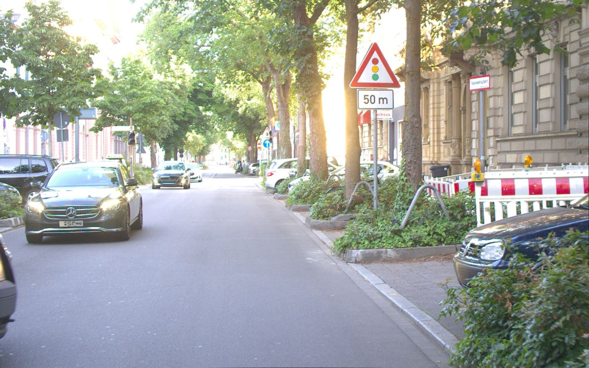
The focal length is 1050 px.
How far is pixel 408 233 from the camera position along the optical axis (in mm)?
15406

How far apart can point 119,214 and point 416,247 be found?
615cm

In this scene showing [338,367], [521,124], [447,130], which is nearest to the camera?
[338,367]

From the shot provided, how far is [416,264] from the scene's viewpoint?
48.5ft

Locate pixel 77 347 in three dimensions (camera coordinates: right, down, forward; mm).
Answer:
(-1741, 1340, 8493)

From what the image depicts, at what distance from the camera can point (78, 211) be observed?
18.6m

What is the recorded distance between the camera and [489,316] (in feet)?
23.7

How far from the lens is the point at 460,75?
37.5m

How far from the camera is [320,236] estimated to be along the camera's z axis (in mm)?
20599

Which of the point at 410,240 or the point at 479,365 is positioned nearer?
the point at 479,365

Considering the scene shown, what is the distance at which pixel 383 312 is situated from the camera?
10.6m

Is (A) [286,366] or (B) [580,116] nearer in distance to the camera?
(A) [286,366]

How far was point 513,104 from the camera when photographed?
31.6 m

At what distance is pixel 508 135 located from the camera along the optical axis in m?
31.8

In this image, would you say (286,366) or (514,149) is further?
(514,149)

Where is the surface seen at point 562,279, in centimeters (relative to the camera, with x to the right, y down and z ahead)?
(159, 58, 616)

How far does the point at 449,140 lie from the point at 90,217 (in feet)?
82.7

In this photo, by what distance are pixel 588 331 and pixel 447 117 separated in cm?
3599

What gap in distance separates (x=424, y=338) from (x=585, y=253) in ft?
7.25

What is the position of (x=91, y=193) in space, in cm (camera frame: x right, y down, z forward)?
(-362, 24, 1892)

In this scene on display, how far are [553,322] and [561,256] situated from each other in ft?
4.37

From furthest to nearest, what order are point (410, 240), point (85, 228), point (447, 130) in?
point (447, 130)
point (85, 228)
point (410, 240)

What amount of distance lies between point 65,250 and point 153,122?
162 ft
